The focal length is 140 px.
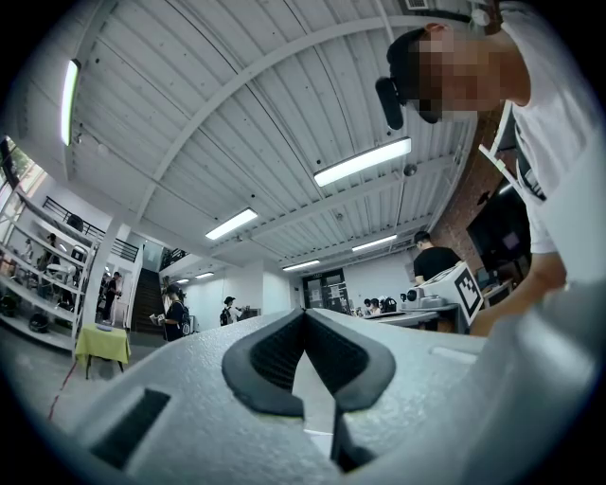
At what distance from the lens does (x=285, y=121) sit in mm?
1326

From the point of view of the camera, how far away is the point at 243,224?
2868 mm

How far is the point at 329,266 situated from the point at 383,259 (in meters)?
1.986

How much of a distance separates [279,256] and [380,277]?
353.8cm

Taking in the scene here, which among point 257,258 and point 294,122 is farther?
point 257,258

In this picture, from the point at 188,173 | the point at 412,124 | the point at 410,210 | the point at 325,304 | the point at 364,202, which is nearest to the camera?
the point at 412,124

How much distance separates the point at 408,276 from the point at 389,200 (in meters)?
3.216

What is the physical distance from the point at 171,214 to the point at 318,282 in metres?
4.665

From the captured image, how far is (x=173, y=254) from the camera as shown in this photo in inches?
217.28

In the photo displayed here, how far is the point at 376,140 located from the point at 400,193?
1.226 m

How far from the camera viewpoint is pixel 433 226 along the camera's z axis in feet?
10.140

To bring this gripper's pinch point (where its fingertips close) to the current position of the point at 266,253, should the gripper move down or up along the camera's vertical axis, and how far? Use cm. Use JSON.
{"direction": "down", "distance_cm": 35.0}

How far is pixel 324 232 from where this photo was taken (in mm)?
3540

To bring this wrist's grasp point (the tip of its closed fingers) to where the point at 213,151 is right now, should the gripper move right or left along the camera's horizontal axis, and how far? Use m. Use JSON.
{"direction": "left", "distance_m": 1.136}

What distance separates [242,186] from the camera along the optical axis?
2027mm

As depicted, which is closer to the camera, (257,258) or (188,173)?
(188,173)

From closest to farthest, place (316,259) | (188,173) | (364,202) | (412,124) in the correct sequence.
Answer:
(412,124) → (188,173) → (364,202) → (316,259)

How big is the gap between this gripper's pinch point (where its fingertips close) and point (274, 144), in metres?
1.918

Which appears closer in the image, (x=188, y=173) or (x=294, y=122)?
(x=294, y=122)

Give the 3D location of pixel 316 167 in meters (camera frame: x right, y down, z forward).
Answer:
(0.196, -1.035, 1.904)

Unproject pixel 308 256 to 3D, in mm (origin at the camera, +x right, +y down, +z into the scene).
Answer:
(168, 527, 4543)

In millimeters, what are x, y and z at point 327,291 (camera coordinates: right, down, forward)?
(833, 1779, 4733)

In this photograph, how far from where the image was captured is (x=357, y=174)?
207.3cm

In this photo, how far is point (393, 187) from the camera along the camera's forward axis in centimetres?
235.1

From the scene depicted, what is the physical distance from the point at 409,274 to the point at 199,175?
6.187 metres

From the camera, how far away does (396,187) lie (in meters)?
2.349

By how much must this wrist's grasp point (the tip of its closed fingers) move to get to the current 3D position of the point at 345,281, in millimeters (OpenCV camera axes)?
(1502, 1455, 4793)
